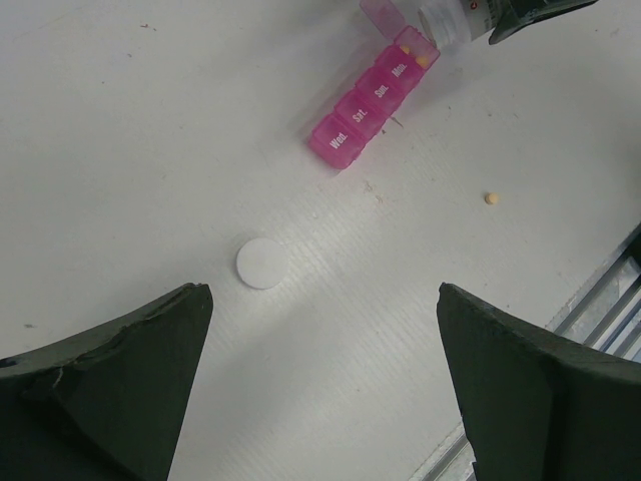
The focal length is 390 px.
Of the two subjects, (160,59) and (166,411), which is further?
(160,59)

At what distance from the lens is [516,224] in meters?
0.362

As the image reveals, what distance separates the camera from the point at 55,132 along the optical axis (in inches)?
10.97

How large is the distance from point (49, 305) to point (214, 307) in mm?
110

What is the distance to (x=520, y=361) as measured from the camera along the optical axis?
0.085 meters

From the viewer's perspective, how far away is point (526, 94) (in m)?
0.384

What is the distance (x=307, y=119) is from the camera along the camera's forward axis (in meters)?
0.326

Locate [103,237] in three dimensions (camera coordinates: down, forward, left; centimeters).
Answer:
(-0.5, 27.8, 15.5)

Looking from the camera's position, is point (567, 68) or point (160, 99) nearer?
point (160, 99)

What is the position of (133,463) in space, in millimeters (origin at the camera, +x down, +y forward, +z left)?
(53, 93, 45)

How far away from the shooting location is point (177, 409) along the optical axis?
12.0 centimetres

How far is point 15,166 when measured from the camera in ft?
0.886

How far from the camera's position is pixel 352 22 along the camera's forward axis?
0.348 meters

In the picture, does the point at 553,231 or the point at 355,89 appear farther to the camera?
the point at 553,231

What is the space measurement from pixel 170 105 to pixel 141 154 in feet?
0.147

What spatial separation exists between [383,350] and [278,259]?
0.112 m

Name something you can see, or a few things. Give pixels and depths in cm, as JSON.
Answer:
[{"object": "containers", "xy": [366, 111], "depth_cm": 31.5}, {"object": "loose pill", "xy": [491, 198], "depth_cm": 35.6}, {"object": "cap", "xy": [261, 263], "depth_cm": 30.1}]

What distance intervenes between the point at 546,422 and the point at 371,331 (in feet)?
0.800
